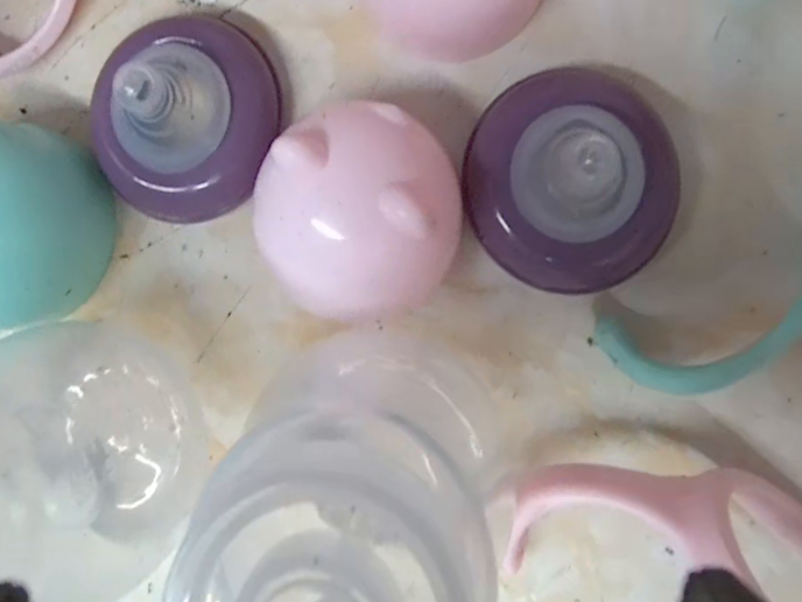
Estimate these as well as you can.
> How far does the camera sit from the pink cap @ column 359, row 208?
[A] 14 inches
[B] 21 inches
[C] 9 inches
[D] 6 inches
[C]
> Would the pink cap @ column 359, row 208 go between two walls 1.9 inches apart?
[A] No
[B] Yes
[A]
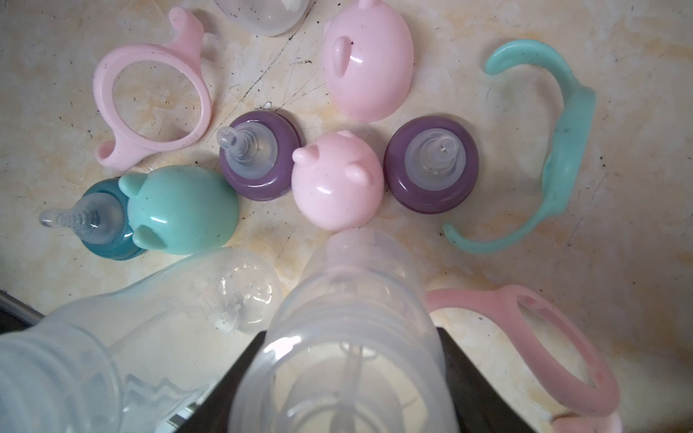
> How far does the camera sit from the pink cap @ column 338, row 181?
[A] 3 inches
[B] 6 inches
[B]
